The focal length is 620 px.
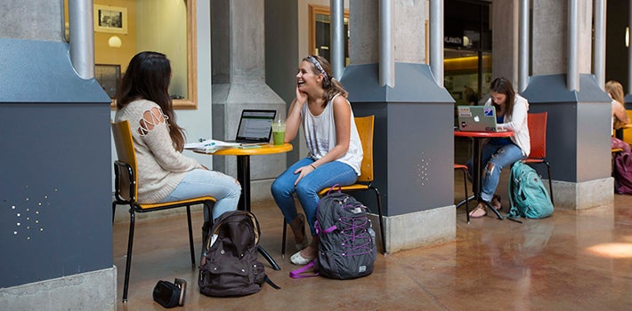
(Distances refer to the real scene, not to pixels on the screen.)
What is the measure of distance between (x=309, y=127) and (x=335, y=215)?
0.79 meters

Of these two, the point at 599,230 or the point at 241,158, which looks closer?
the point at 241,158

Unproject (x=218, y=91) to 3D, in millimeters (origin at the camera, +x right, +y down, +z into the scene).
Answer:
(-1091, -712, 6906)

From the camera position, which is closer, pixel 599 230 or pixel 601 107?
pixel 599 230

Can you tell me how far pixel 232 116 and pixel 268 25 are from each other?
9.43 feet

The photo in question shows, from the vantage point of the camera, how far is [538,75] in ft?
21.0

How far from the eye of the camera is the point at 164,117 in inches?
138

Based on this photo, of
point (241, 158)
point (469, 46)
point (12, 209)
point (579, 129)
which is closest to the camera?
point (12, 209)

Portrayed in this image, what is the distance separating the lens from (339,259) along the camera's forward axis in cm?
371

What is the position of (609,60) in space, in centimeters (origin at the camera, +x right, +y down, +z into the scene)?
(676, -219, 1423)

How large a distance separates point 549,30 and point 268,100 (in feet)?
10.1

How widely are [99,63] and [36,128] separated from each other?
291cm

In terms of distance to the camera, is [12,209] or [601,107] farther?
[601,107]

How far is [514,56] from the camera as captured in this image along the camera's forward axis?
10023 mm

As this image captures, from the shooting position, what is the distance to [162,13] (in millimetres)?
6102

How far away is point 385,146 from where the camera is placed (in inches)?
172

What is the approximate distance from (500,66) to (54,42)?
8444mm

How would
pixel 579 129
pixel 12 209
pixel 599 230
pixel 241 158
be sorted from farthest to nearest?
pixel 579 129, pixel 599 230, pixel 241 158, pixel 12 209

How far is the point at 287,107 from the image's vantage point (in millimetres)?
9359

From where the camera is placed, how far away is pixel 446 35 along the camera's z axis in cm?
1220

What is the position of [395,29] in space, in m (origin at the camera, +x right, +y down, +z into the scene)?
(0.58, -0.92, 4.52)

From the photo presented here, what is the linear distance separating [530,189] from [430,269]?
2.19 metres

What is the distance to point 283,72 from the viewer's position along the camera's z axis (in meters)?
8.92
